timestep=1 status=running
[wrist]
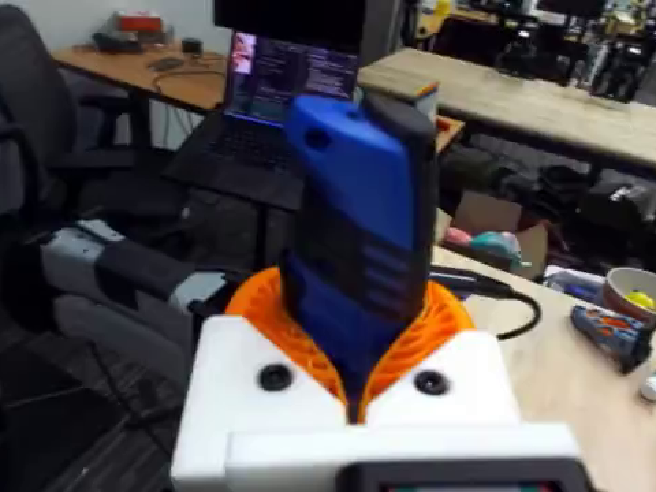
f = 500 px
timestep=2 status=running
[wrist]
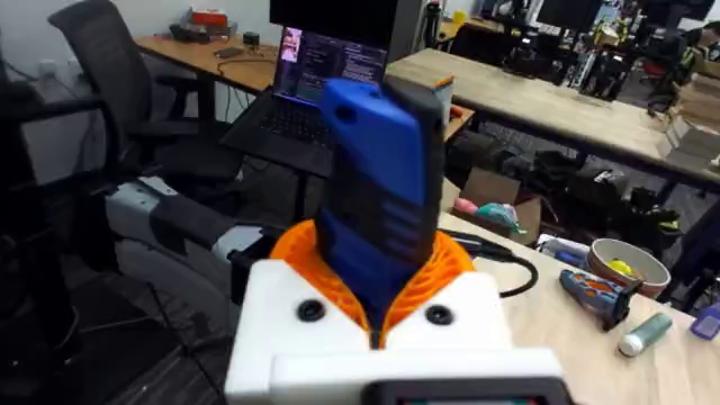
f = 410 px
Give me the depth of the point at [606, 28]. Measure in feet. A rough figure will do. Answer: 14
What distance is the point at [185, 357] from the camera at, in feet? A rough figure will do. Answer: 5
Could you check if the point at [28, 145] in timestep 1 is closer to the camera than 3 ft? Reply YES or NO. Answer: NO
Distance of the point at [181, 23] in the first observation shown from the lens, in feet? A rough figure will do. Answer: 8
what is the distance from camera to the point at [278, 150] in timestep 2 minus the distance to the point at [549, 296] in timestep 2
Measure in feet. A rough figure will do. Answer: 1
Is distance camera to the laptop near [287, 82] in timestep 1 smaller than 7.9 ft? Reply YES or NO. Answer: YES
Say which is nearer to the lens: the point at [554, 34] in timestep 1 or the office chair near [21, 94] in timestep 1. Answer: office chair near [21, 94] in timestep 1
